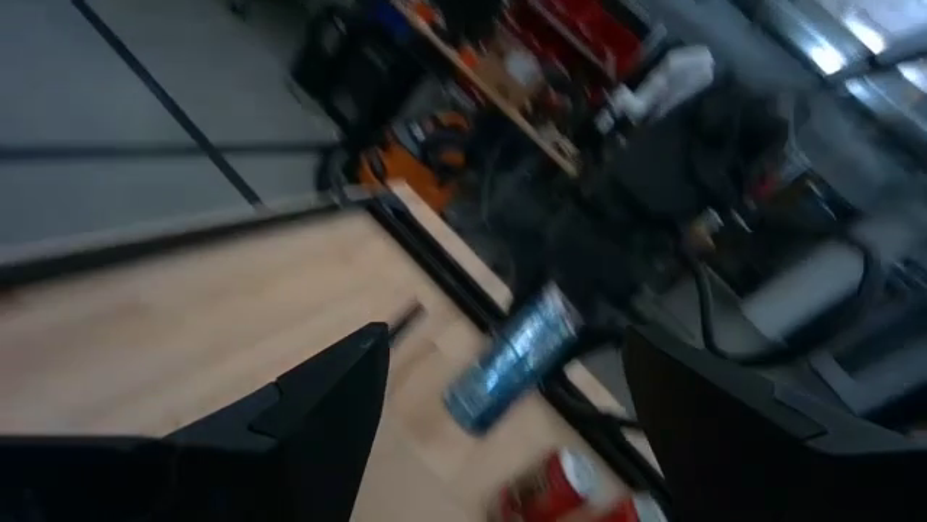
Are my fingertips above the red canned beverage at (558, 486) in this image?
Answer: yes
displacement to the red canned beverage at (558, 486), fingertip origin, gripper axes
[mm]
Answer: 82 right, 318 down and 274 forward
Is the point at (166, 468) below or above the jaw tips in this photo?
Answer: below
